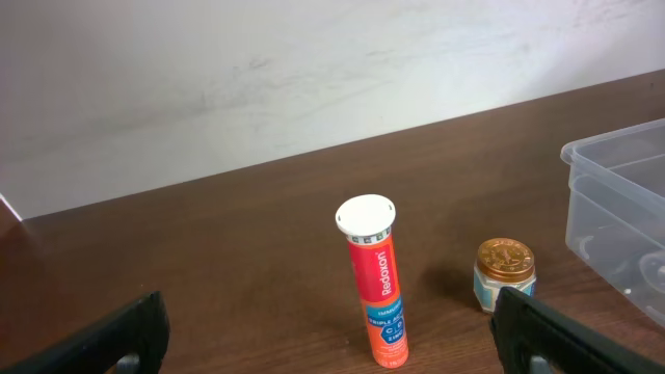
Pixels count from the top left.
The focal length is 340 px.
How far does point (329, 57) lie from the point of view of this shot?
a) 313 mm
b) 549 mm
b
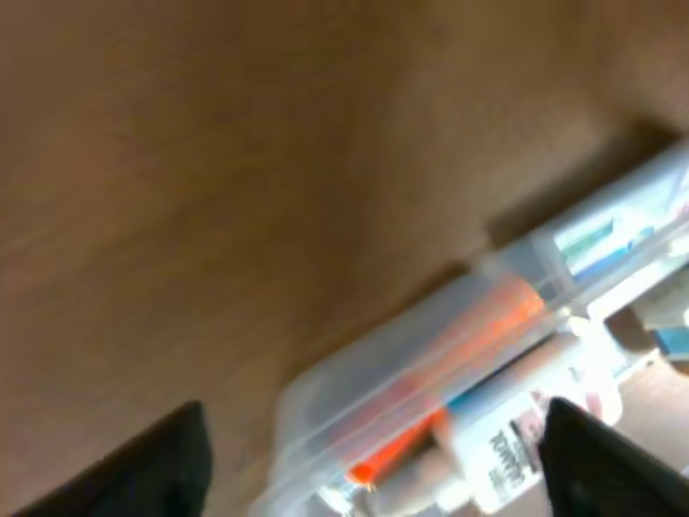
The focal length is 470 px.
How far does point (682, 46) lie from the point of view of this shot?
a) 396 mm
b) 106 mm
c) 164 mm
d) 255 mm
d
